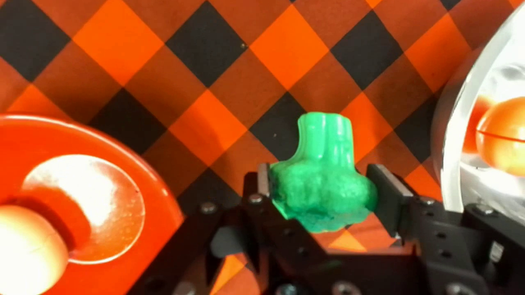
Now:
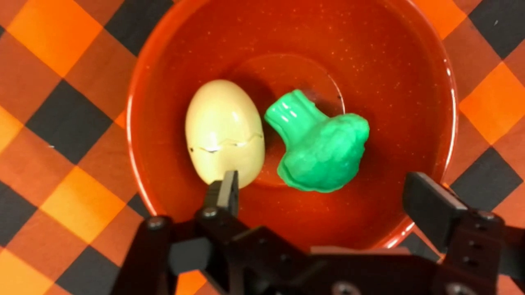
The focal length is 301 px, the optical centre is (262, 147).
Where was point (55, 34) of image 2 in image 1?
out of view
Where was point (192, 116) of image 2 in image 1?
out of view
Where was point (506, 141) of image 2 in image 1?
hidden
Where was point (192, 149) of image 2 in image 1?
out of view
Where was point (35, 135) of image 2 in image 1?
out of view
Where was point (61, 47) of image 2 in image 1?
out of view
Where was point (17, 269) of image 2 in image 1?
out of view
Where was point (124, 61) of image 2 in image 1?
out of view
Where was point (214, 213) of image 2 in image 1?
on the gripper
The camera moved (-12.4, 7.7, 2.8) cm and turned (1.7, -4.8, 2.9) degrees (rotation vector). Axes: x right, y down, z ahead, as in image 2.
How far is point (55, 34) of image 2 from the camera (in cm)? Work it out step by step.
Same point in image 1: out of view, so can't triangulate
Depth by eye: about 18.6 cm
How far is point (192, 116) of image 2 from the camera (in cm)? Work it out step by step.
Same point in image 1: out of view, so can't triangulate
Depth by eye: about 16.6 cm
